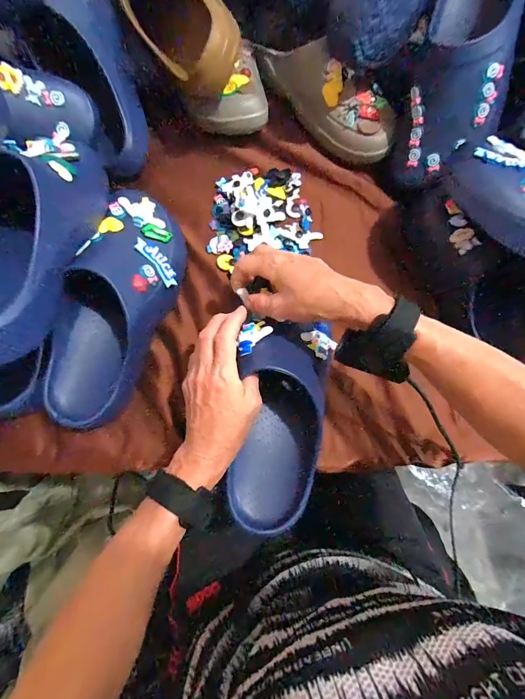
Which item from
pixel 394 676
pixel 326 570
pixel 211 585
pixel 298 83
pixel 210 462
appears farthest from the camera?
pixel 298 83

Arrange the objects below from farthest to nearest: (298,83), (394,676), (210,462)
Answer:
(298,83) → (210,462) → (394,676)

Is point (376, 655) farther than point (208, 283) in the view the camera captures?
No

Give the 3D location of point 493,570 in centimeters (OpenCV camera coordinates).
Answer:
(62.2, 59.7, 92.1)

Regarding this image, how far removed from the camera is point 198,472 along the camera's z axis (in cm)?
31.0

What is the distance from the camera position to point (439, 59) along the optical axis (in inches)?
16.71

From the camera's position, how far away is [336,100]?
47.1cm

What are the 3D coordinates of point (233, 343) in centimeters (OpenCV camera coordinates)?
(-2.7, -0.6, 32.4)

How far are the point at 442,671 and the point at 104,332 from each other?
0.414 meters

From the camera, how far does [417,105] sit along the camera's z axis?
1.404 feet

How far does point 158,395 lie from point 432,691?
351 mm

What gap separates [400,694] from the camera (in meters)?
0.190

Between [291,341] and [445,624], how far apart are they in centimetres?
25.2

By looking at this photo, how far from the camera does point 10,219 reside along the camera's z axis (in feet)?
1.092

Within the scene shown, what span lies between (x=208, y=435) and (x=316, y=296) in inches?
6.32

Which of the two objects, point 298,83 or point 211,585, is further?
point 298,83

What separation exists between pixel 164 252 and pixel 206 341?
0.494 feet

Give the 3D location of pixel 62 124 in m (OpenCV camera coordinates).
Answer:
(-0.231, -0.261, 0.397)

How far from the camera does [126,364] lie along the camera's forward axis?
417 mm

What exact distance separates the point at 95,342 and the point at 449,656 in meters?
0.411

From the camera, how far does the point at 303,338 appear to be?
0.374 metres

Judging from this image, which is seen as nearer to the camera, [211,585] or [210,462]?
[210,462]

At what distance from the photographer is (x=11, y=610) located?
715 mm
